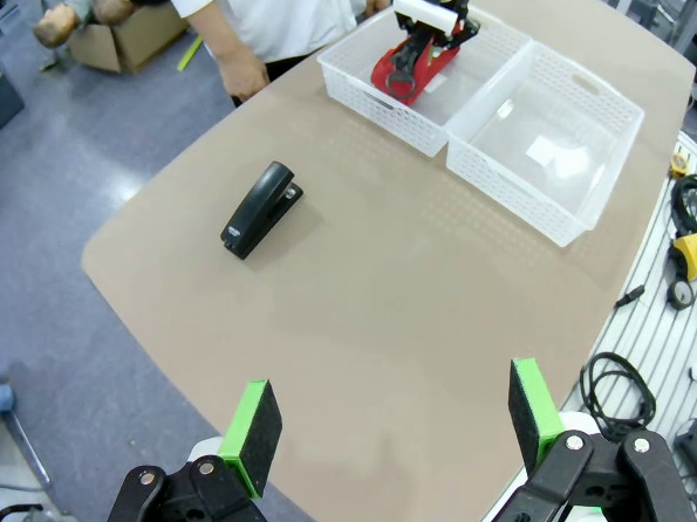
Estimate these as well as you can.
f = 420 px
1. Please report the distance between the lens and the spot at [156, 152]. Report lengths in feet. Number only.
5.7
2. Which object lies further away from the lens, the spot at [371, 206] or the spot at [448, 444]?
spot at [371, 206]
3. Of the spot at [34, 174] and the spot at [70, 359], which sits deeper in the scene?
spot at [34, 174]
